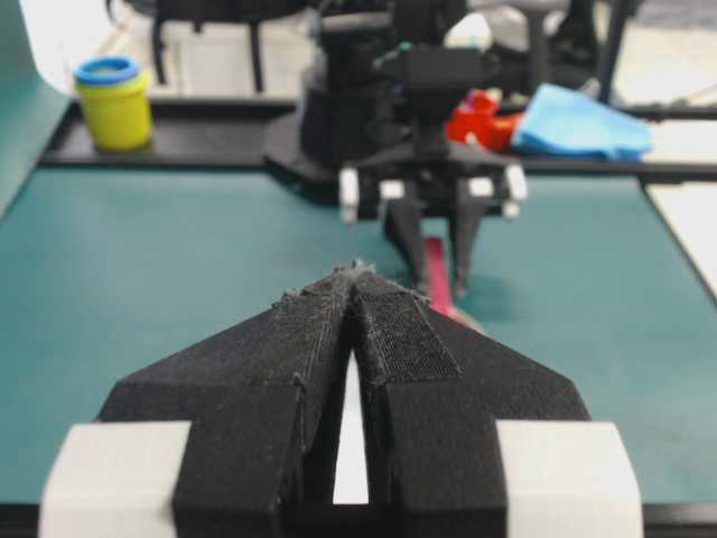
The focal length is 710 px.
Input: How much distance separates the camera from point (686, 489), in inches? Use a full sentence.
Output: In this image, the depth of point (686, 489) is roughly 17.3 inches.
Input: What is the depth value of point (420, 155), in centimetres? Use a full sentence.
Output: The camera sees point (420, 155) at a depth of 54.1 centimetres.
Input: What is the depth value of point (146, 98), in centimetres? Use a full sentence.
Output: Along the camera's viewing axis, point (146, 98) is 79.5 centimetres out.
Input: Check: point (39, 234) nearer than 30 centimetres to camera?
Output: No
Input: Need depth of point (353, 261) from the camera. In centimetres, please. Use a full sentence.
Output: The camera is separated from point (353, 261) by 62.3 centimetres.
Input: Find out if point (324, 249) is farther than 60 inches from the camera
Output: No
